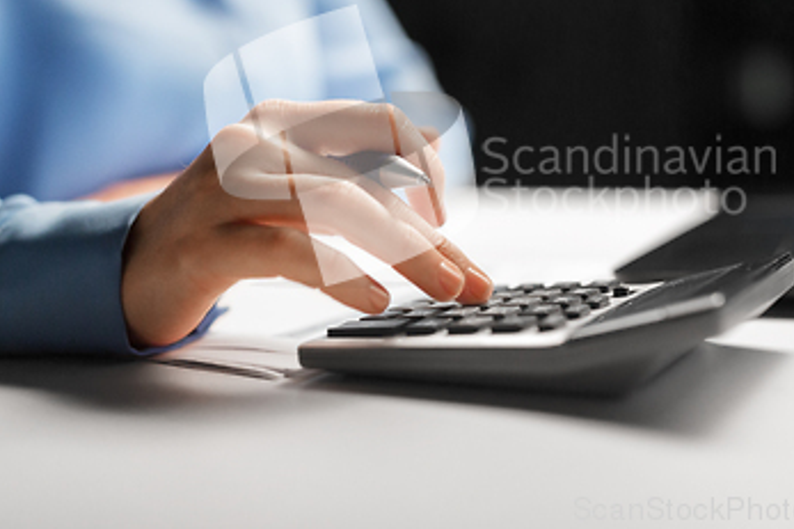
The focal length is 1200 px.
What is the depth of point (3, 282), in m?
0.49
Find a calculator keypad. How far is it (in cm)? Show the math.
Position in the image: (493, 312)
Edges: (328, 333), (632, 291)
Size in the image = sqrt((632 - 328)^2 + (333 - 291)^2) = 307 px
True size ≈ 11.3 cm
Distance from the camera = focal length * true size / size in the image = 1200 * 11.3 / 307 = 44.2 cm
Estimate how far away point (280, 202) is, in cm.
44.8
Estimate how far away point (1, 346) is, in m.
0.48
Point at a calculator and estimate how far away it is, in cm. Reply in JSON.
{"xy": [552, 333], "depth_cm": 40.3}
